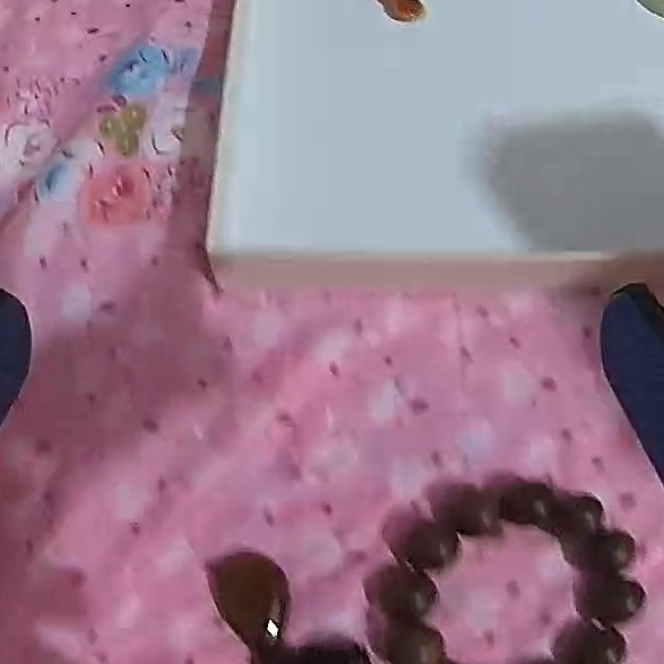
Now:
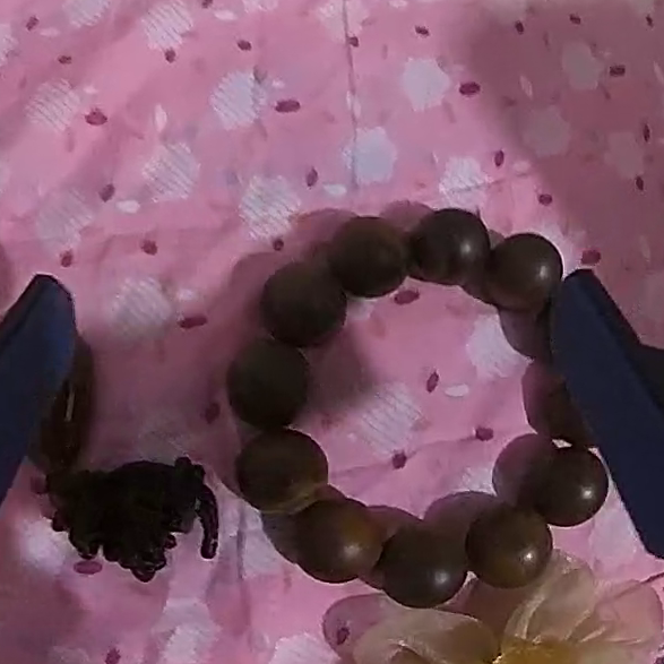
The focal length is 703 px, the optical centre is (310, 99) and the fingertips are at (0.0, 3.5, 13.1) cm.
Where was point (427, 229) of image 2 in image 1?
[514, 493]
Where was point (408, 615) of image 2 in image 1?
out of view
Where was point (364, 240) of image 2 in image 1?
[472, 503]
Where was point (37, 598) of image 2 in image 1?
out of view
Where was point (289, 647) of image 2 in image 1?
out of view
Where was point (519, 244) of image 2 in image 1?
[575, 501]
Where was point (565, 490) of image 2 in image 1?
[596, 653]
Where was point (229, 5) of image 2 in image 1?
[374, 327]
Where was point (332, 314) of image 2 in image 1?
[450, 551]
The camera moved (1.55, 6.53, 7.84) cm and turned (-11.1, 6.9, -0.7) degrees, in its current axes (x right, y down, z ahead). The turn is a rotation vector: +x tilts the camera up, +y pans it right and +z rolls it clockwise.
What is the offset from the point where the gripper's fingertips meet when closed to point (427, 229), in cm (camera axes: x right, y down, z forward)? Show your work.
Match in image 1: (514, 493)
Lens distortion: too large to triangulate
Depth by eye ≈ 16.3 cm
Right of the camera = (x - centre x) × depth / focal length = (427 - 310) × 16.3 / 703 = 2.7 cm
Down from the camera = (y - centre y) × depth / focal length = (229 - 99) × 16.3 / 703 = 3.0 cm
Offset = (right, down, depth) - fingertips = (2.7, 3.0, 16.3) - (0.0, 3.5, 13.1) = (2.7, -0.5, 3.2) cm
If I closed now, would that point be between the fingertips? no
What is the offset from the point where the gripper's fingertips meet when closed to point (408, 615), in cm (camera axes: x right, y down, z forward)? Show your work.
Match in image 1: out of view, so can't triangulate
Depth by eye ≈ 12.0 cm
Right of the camera ≈ 2.1 cm
Down from the camera ≈ 11.1 cm
Offset = (right, down, depth) - fingertips = (2.1, 11.1, 12.0) - (0.0, 3.5, 13.1) = (2.1, 7.6, -1.1) cm
If I closed now, would that point be between the fingertips? no
